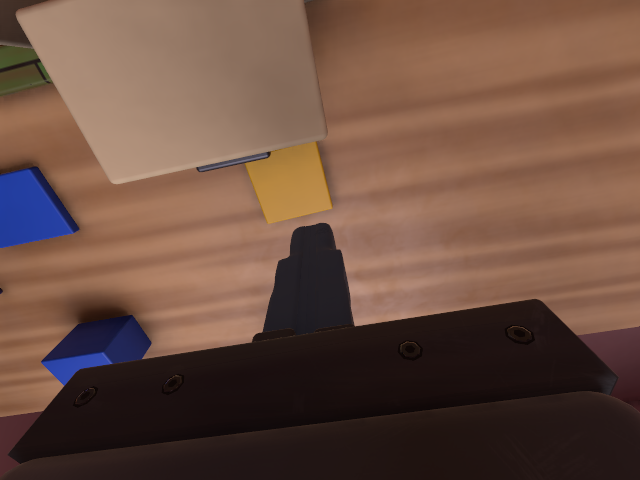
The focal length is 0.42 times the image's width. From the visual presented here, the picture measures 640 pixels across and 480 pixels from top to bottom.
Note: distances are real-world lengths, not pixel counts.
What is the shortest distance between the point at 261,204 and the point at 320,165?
6.5 centimetres

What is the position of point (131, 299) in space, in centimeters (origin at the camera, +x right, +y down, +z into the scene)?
(-21.6, 6.8, 32.8)

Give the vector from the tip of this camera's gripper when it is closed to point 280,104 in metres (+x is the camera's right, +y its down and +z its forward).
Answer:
(-0.019, -0.075, 0.004)

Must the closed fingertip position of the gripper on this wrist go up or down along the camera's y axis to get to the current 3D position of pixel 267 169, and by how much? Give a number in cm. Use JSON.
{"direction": "up", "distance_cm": 6.2}

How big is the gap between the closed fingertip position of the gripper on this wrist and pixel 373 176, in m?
0.134

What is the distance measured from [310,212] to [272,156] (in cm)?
6.0

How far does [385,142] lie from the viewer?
0.810ft

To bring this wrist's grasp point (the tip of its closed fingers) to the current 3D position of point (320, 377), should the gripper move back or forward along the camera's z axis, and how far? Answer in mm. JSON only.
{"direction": "back", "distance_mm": 97}

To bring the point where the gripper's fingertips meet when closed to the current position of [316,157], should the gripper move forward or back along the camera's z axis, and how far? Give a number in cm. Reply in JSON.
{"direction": "forward", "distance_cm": 9.0}

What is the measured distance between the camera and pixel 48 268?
1.006ft

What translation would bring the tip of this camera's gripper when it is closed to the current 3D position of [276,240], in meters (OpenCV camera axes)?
(-0.042, 0.000, 0.140)

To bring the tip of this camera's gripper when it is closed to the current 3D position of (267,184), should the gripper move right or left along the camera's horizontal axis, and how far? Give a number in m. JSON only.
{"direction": "left", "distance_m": 0.044}

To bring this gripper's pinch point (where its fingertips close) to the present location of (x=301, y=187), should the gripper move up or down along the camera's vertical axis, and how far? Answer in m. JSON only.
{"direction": "up", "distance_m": 0.047}

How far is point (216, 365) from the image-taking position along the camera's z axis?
63 mm

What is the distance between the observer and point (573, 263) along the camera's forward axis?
308mm

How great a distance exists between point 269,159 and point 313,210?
0.060m

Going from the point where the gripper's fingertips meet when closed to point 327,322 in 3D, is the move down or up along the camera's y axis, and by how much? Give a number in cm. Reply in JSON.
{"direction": "down", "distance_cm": 2.4}

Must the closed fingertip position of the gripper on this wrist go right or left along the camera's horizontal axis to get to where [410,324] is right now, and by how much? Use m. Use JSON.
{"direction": "right", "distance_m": 0.022}

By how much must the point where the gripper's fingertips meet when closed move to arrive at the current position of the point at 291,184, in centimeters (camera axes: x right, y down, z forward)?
(-2.3, -5.0, 10.1)

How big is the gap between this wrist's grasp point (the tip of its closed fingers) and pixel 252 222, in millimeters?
146
